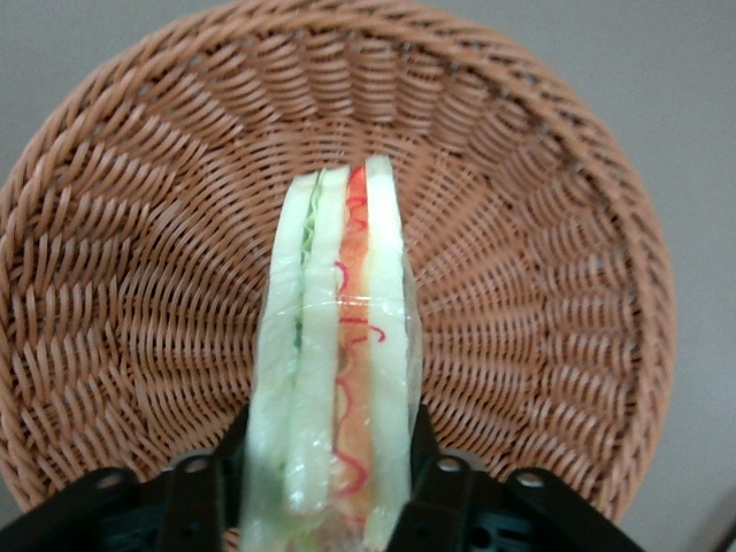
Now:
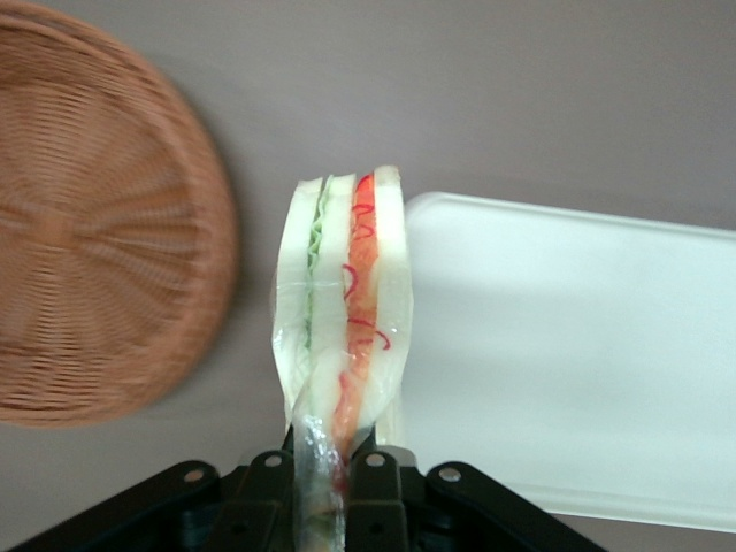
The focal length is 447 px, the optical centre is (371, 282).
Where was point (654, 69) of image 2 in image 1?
out of view
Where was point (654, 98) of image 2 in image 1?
out of view
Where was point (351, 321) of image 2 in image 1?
moved
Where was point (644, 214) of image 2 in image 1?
out of view
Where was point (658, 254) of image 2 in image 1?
out of view
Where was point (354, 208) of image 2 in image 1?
moved
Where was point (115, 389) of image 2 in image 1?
out of view
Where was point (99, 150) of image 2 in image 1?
[451, 265]
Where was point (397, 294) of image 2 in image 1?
moved
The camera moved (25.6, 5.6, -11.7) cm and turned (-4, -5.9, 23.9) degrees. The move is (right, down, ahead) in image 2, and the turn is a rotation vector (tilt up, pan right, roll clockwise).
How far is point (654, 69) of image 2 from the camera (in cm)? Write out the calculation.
Match in image 1: out of view, so can't triangulate
Estimated depth: about 33.4 cm
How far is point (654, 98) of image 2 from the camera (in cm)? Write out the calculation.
Match in image 1: out of view, so can't triangulate
Estimated depth: about 33.8 cm
